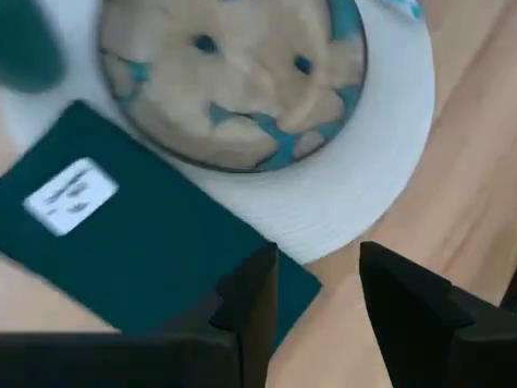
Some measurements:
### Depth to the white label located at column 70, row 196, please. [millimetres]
Close to 259mm.

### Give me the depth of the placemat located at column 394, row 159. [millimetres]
Close to 319mm.

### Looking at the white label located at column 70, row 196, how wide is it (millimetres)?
roughly 38mm

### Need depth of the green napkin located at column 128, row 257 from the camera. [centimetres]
Maybe 26.2cm.

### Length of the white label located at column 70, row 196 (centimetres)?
I'd put the white label located at column 70, row 196 at 5.6cm.

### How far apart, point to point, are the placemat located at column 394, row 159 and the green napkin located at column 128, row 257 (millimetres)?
Straight line: 236mm.

